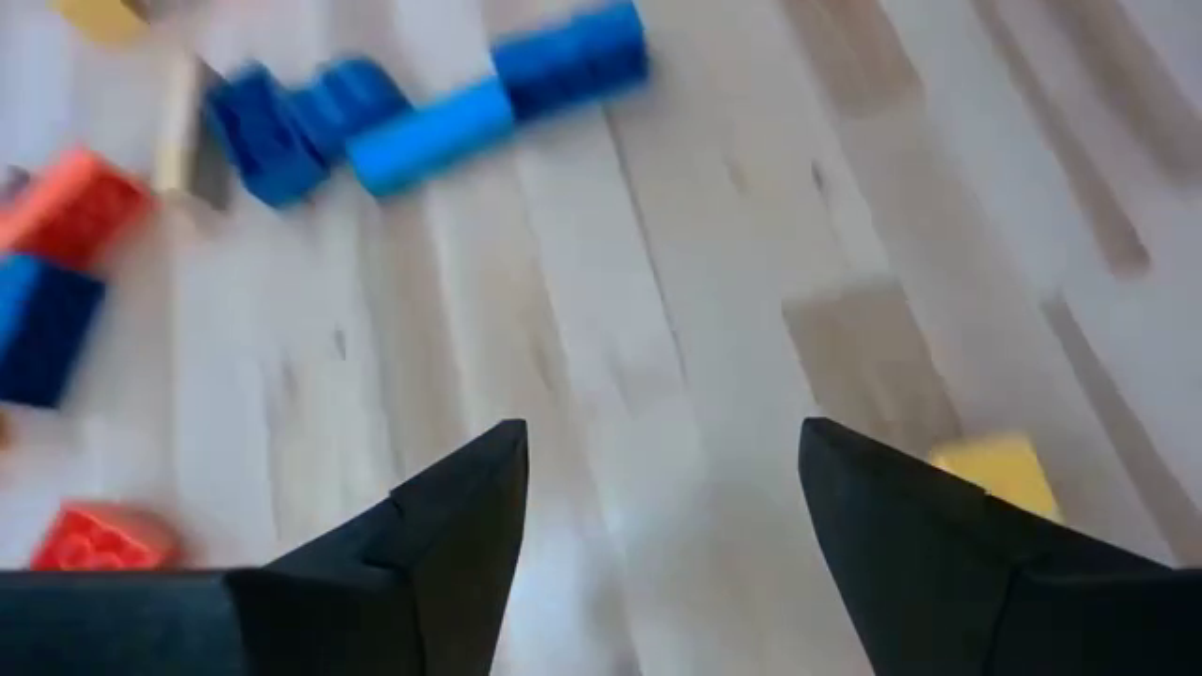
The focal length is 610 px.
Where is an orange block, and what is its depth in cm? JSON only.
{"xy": [85, 199], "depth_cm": 27.9}
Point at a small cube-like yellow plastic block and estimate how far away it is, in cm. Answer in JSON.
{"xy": [990, 460], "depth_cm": 19.3}
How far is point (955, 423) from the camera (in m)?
0.217
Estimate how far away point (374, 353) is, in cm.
26.0
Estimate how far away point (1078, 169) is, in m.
0.237
